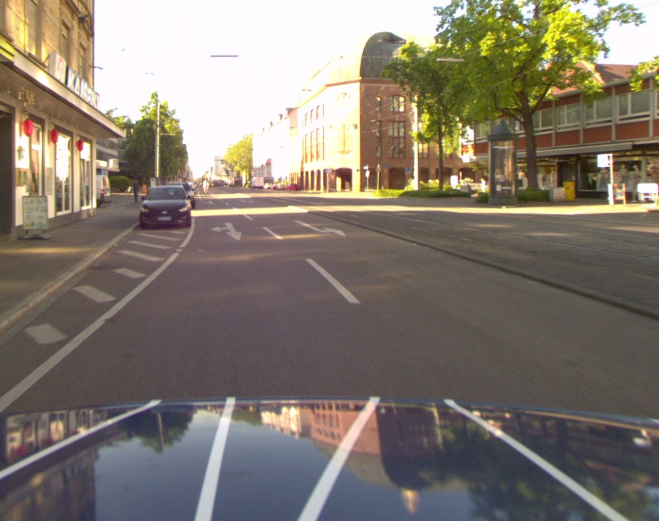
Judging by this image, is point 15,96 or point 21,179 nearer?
point 15,96

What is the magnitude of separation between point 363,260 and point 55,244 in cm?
764

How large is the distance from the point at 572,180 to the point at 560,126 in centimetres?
502

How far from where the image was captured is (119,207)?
24.3 m

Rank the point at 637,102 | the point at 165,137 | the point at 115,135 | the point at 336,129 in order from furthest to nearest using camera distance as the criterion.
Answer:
the point at 336,129 → the point at 165,137 → the point at 637,102 → the point at 115,135

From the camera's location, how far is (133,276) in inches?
284

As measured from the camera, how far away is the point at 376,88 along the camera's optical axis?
61.3 m

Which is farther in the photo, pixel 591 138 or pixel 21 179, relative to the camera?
pixel 591 138

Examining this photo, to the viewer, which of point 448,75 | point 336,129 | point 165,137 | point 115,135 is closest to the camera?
point 115,135

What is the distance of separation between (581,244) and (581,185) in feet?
98.9

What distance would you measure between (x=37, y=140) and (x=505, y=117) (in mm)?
33140

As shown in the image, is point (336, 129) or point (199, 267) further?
point (336, 129)

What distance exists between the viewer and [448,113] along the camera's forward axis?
4045cm

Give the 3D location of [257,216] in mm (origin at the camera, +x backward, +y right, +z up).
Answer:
(-19041, -3372, 1981)

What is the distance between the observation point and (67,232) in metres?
12.1

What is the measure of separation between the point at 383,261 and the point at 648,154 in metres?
32.4

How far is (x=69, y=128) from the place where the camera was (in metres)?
13.2

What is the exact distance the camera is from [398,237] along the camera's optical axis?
12056 mm

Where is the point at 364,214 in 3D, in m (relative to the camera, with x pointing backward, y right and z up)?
(-19.37, 1.33, 2.07)

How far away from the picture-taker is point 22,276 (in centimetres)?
660

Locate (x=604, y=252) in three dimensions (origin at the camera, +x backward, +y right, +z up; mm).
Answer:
(-10323, 5381, 312)

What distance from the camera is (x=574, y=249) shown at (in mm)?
10612

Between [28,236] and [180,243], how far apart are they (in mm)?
4187
